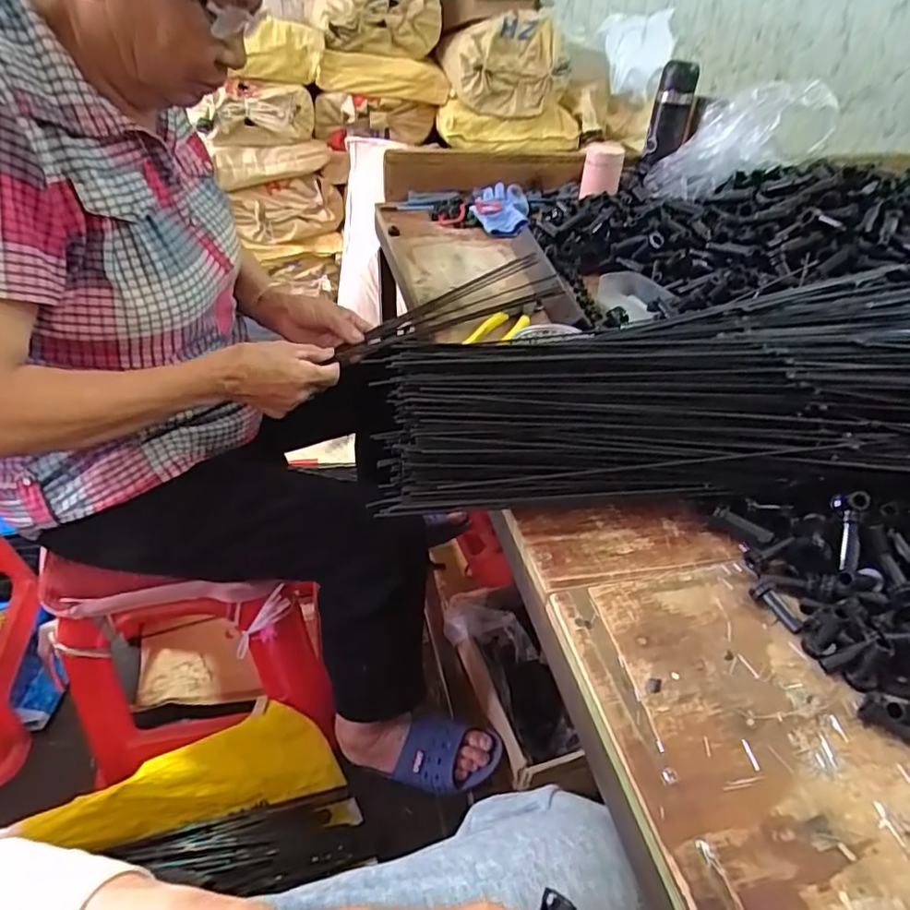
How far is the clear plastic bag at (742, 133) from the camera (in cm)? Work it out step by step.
Endpoints: (644, 179), (838, 110)
True span ≈ 34.4 cm
Span in pixels = √((838 − 644)² + (179 − 110)²) = 206 px
Focal length ≈ 610 px
Depth = focal length × true span / span in pixels = 610 × 34.4 / 206 = 101.9 cm
